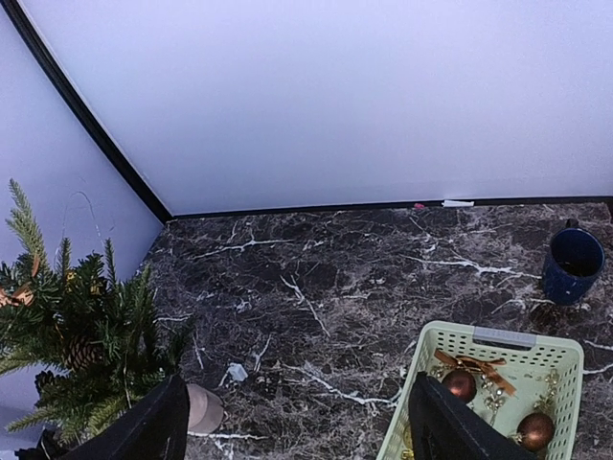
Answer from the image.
forward reach from the gripper tips to the pale green basket near 527,369	17 cm
forward reach from the gripper tips to the brown ribbon bow near 466,363	20 cm
lateral move to align with the brown ribbon bow near 466,363	Right 23 cm
sideways offset of the pale green basket near 527,369 from fingertips	Right 31 cm
